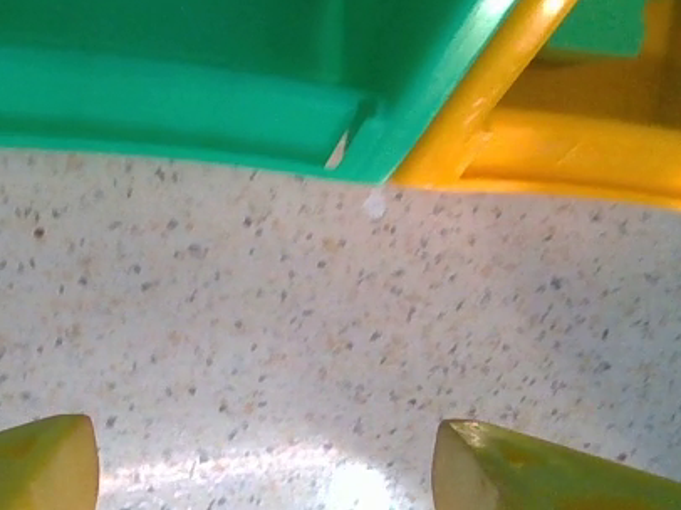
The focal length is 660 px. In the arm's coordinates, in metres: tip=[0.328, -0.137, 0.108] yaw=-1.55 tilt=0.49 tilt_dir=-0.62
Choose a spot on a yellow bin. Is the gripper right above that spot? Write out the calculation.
Yellow bin: pixel (663, 151)
Spot straight below the gripper: (163, 306)
Error right in the image: about 0.124 m
Error up in the image: about 0.042 m
Image right, in the arm's axes = (cos(yaw), sin(yaw)) = (cos(-1.55), sin(-1.55)) = (0.021, -1.000)
Image up, in the arm's axes = (-sin(yaw), cos(yaw)) = (1.000, 0.021)
Move = error right * image right + error up * image up = 0.124 * (0.021, -1.000) + 0.042 * (1.000, 0.021) = (0.045, -0.123) m
New position = tip + move = (0.328, -0.137) + (0.045, -0.123) = (0.373, -0.260) m
Distance to move = sqrt(0.045^2 + (-0.123)^2) = 0.131 m
Lined up (within 0.02 m)? 0.131 >= 0.02, so no
